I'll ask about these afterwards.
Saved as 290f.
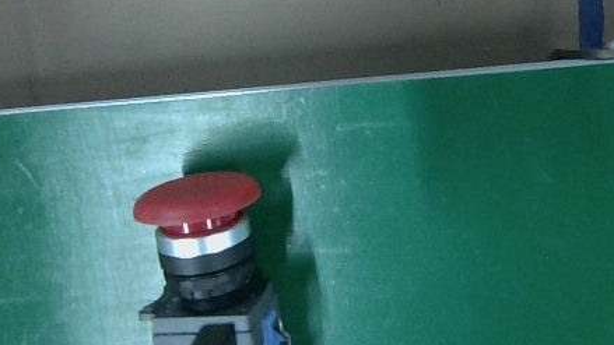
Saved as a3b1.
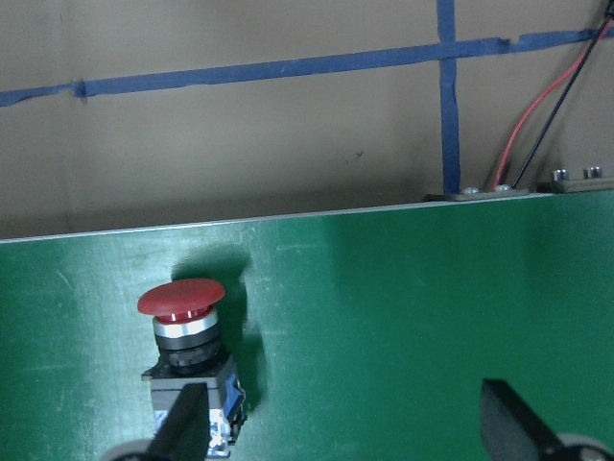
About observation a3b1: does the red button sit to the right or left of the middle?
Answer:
left
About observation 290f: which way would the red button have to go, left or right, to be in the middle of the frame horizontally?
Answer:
right
